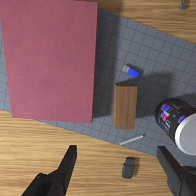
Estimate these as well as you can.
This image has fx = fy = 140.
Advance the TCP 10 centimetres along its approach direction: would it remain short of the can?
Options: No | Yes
No
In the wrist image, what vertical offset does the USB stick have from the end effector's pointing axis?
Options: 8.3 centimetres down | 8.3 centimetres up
8.3 centimetres up
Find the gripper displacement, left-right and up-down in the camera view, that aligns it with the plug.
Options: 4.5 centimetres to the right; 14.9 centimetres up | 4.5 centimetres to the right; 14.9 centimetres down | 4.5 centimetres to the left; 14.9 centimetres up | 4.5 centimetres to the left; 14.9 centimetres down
4.5 centimetres to the right; 14.9 centimetres down
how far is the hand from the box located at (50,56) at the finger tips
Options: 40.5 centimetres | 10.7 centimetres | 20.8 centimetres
20.8 centimetres
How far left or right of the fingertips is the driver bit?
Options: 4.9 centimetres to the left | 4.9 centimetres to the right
4.9 centimetres to the right
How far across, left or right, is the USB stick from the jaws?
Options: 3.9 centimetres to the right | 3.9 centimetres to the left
3.9 centimetres to the right
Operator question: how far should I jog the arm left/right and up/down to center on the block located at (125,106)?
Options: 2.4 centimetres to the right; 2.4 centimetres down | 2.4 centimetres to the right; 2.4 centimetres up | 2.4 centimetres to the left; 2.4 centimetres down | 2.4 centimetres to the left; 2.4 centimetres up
2.4 centimetres to the right; 2.4 centimetres up
